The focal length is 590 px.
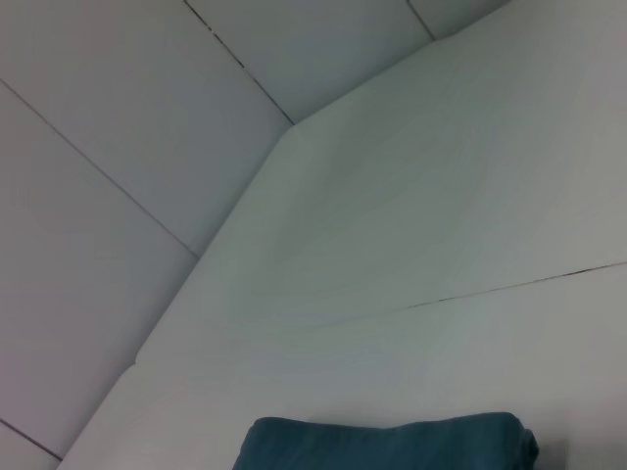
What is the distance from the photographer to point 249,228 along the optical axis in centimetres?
99.0

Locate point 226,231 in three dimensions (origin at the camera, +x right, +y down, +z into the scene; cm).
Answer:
(-16.7, -1.1, 107.1)

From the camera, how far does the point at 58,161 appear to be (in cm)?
94.3

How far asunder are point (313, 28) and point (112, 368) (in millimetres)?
680

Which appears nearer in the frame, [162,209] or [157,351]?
[157,351]

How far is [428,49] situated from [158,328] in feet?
2.09

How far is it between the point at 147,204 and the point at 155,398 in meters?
0.38

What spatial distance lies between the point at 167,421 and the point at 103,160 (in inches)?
19.17

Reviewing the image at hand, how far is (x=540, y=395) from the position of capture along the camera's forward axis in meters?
0.36

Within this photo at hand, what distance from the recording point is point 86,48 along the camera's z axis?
1.01 metres

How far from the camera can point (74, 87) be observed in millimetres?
984

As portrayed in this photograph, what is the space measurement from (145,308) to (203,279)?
0.12m

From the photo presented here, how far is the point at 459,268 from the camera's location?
1.665 ft

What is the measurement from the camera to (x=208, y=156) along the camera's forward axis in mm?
1144

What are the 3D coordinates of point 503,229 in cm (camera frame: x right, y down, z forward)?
(15.6, -0.7, 50.4)

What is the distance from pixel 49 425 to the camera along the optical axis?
86.6 centimetres

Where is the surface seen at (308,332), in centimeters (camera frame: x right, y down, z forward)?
(-1.1, 9.8, 61.0)

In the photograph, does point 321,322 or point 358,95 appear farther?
point 358,95

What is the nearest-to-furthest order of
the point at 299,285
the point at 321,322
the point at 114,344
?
the point at 321,322, the point at 299,285, the point at 114,344

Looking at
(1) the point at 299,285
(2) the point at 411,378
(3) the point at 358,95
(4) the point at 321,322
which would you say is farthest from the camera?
(3) the point at 358,95

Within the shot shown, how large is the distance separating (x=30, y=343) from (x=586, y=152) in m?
0.77

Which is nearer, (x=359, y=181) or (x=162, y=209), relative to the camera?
(x=359, y=181)

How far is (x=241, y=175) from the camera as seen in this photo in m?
1.19
